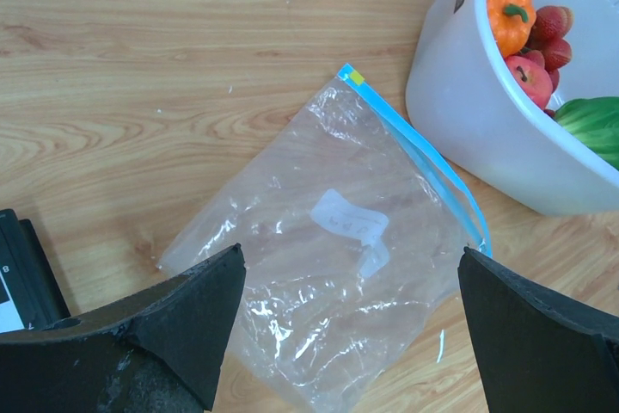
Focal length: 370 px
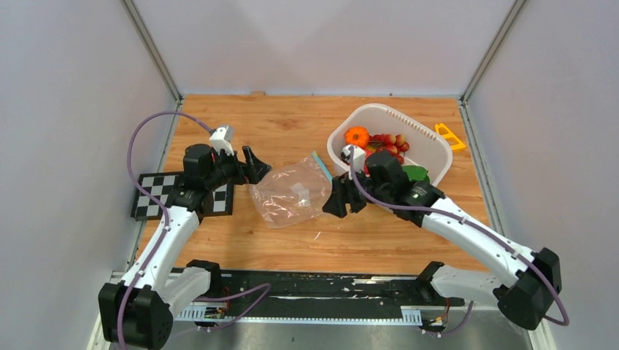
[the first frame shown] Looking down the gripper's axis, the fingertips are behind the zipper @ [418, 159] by 228 mm.
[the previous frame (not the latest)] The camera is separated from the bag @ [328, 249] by 348 mm.
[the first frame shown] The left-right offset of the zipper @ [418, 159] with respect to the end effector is 72 mm to the right.
